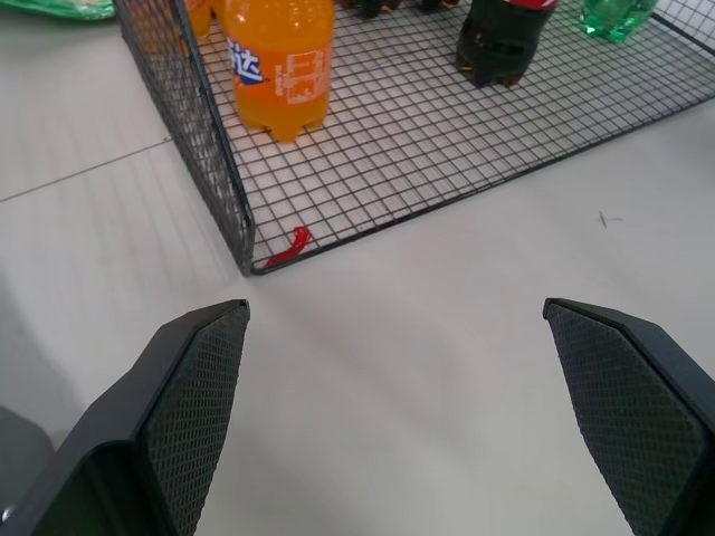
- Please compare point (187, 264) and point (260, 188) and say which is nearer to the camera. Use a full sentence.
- Of point (187, 264) and point (260, 188), the lower depth value goes to point (187, 264).
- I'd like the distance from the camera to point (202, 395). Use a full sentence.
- Looking through the camera, point (202, 395) is about 7.6 centimetres away.
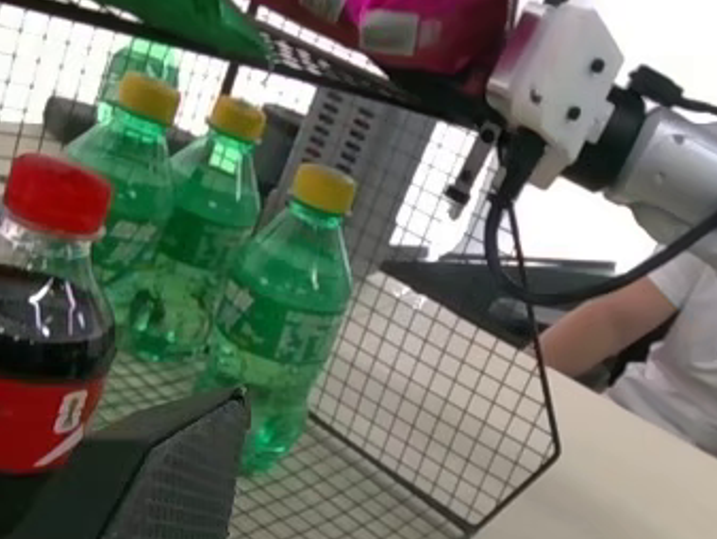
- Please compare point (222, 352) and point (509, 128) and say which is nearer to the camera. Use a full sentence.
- Of point (222, 352) and point (509, 128), the lower depth value goes to point (509, 128).
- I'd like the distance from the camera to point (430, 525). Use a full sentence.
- Looking through the camera, point (430, 525) is about 44.8 centimetres away.
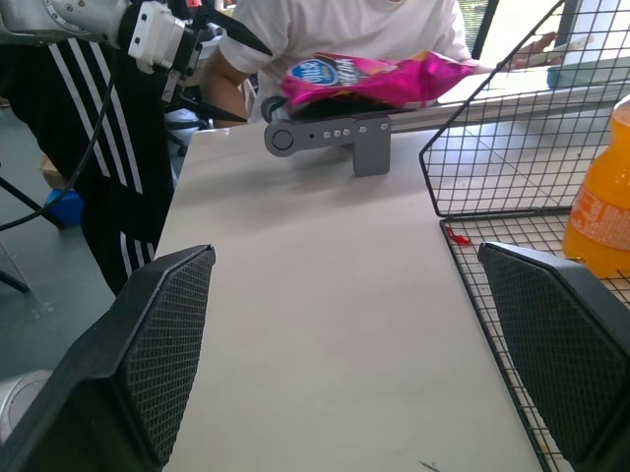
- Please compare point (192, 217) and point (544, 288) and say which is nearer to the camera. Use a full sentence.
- Of point (192, 217) and point (544, 288), the lower depth value goes to point (544, 288).
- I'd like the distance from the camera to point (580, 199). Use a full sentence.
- Looking through the camera, point (580, 199) is about 28.0 centimetres away.
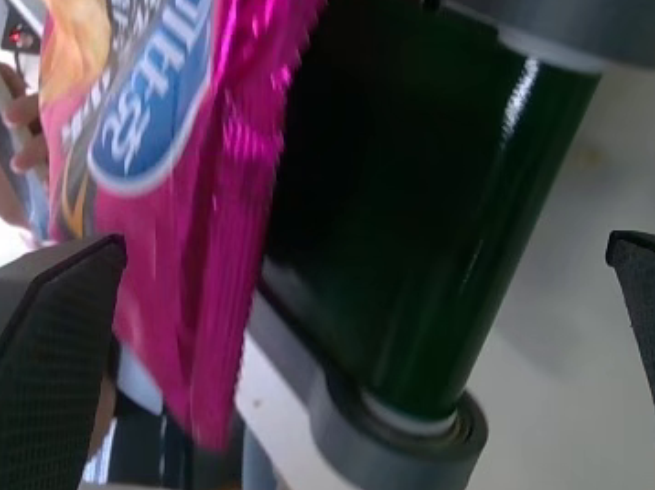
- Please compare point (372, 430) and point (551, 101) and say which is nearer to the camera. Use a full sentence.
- Of point (372, 430) and point (551, 101), the lower depth value goes to point (551, 101).
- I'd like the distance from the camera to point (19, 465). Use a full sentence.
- Looking through the camera, point (19, 465) is about 7.0 centimetres away.
